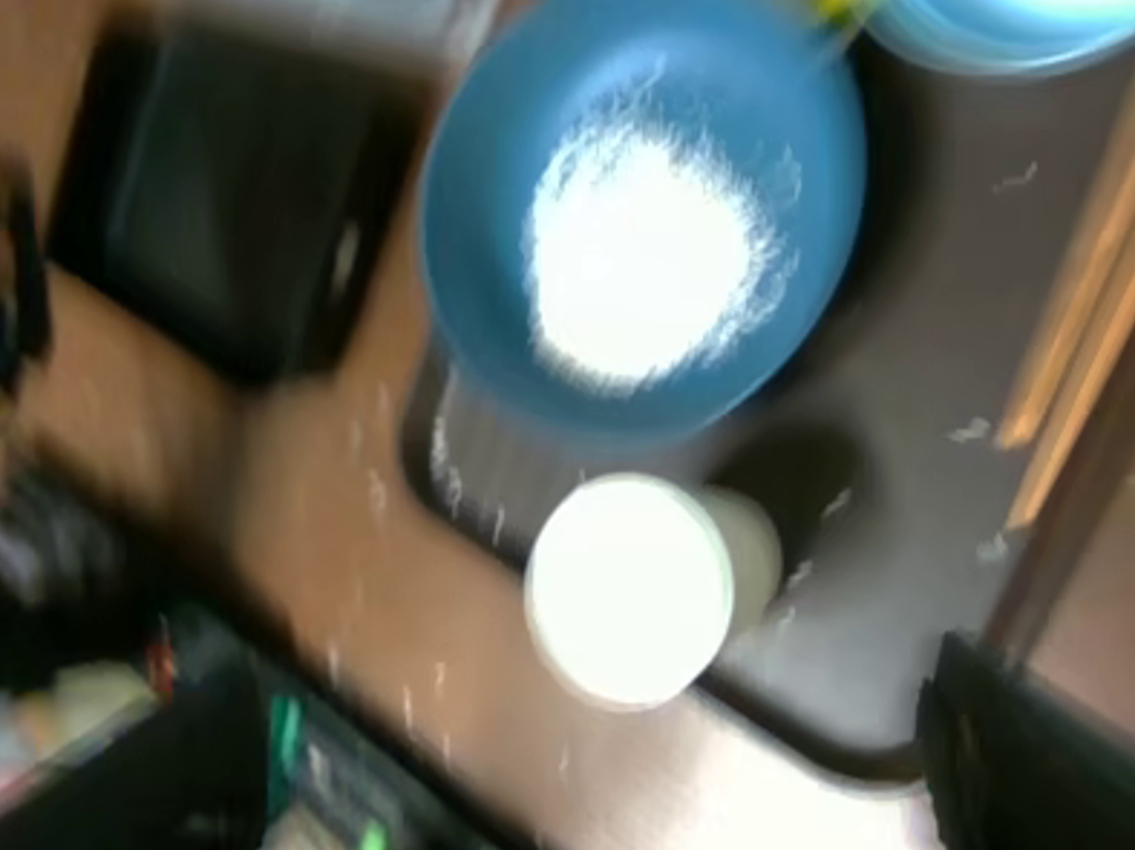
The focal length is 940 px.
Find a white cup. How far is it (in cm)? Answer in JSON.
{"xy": [655, 557], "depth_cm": 32.2}
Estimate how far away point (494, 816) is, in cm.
45.4
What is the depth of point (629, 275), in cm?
42.5
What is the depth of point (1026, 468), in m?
0.34
